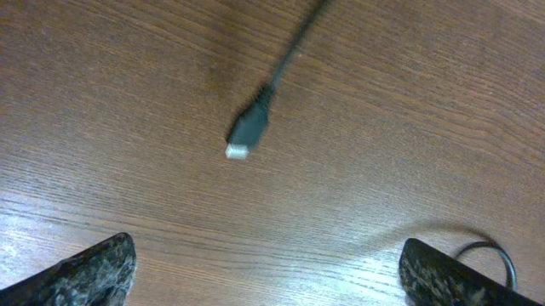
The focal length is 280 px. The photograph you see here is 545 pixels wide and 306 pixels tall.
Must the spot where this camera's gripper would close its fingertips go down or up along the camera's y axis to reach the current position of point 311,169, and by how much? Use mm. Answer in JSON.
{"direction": "up", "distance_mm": 20}

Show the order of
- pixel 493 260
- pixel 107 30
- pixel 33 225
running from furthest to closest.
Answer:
pixel 493 260 → pixel 33 225 → pixel 107 30

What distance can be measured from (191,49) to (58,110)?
10.5cm

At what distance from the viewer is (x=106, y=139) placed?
0.673 feet

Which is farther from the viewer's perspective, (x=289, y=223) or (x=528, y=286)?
(x=528, y=286)

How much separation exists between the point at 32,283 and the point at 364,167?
218 mm

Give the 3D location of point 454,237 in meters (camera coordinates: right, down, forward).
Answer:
(0.175, 0.082, 0.265)

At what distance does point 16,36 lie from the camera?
0.18 metres

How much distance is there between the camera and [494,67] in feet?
0.73

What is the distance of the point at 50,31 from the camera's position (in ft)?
0.60

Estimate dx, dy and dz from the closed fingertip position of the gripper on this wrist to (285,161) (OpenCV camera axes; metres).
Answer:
(0.011, -0.027, 0.130)

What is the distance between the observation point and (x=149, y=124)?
20.5 cm

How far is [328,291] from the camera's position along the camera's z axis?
0.27 m

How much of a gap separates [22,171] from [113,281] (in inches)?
7.41

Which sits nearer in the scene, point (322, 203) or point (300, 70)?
point (300, 70)

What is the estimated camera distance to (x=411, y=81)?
0.719 ft

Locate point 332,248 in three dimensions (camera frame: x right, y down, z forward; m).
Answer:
(0.054, 0.087, 0.252)

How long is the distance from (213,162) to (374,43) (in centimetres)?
15.4

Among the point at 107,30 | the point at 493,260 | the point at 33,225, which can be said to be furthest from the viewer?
the point at 493,260

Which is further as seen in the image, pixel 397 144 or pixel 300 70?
pixel 397 144

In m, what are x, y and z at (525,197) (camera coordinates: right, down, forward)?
(0.242, 0.043, 0.262)

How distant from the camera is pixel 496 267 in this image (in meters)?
0.28

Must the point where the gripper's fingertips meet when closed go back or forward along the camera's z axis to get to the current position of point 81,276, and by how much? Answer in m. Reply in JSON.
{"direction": "back", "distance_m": 0.028}

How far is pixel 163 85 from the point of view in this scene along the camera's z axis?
0.20 metres

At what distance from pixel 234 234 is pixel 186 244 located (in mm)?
41

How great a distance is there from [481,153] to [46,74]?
1.152ft

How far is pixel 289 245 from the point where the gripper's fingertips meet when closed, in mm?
160
